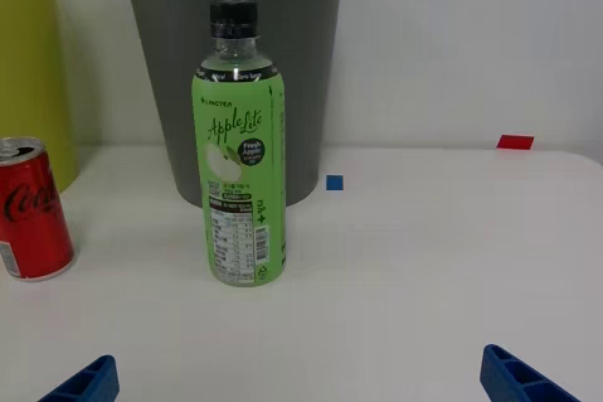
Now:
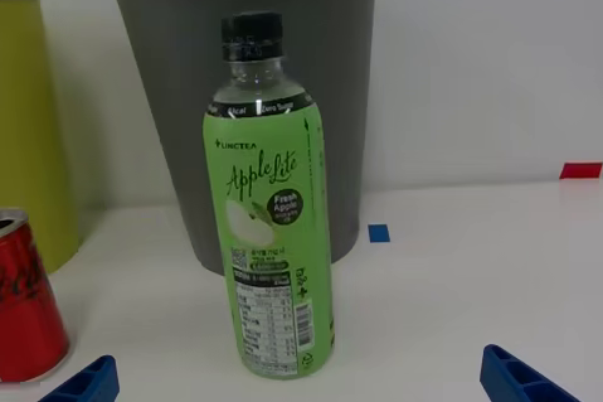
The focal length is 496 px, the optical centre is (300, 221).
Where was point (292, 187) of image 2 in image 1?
[257, 137]
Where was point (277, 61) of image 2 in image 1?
[252, 39]
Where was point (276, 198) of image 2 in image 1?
[244, 145]
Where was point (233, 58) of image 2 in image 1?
[218, 35]
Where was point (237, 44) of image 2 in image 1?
[221, 25]
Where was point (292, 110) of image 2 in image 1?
[260, 79]
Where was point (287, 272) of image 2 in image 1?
[250, 202]
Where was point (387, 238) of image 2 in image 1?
[341, 187]
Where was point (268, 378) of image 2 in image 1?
[232, 285]
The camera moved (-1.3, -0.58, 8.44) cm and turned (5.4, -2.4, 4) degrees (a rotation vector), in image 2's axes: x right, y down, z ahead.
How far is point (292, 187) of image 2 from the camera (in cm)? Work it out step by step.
Same point in image 1: (257, 137)
Lens distortion: small
With the camera's turn undone = (257, 137) rotated by (-5.4, 2.4, -4) degrees = (274, 187)
Parallax in x = 274 - 292 = -18 px
Pixels from centre = 274 - 300 = -26 px
Depth = (focal length * move right - pixels from centre * move ahead) / parallax = (496 * (-1.3) - (-26) * 8.44) / (-18) = (-644.8 - (-219.44)) / (-18) = -425.36 / (-18) = 23.6 cm
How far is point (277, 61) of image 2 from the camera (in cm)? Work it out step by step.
Same point in image 1: (252, 39)
Lens distortion: small
With the camera's turn undone = (252, 39) rotated by (-5.4, 2.4, -4) degrees = (263, 94)
Parallax in y = 94 - 61 = 33 px
Pixels from centre = 94 - 221 = -127 px
Depth = (focal length * move down - pixels from centre * move ahead) / parallax = (496 * (-0.58) - (-127) * 8.44) / 33 = (-287.68 - (-1071.88)) / 33 = 784.2 / 33 = 23.8 cm
